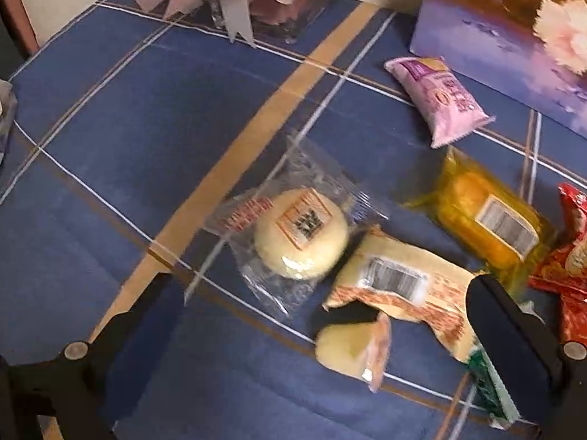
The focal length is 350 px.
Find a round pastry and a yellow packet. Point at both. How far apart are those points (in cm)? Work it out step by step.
Round pastry: at (303, 233), depth ~ 20.0 cm
Yellow packet: at (496, 225), depth ~ 21.0 cm
Gap across the image ~ 12.6 cm
Depth gap = 21.0 - 20.0 = 1.0 cm
Straight-line distance = sqrt(gap across the image**2 + depth gap**2) = sqrt(12.6**2 + 1.0**2) = 12.6 cm
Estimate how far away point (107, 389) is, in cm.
5.4
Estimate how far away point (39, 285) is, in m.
0.205
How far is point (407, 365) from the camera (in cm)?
19.7
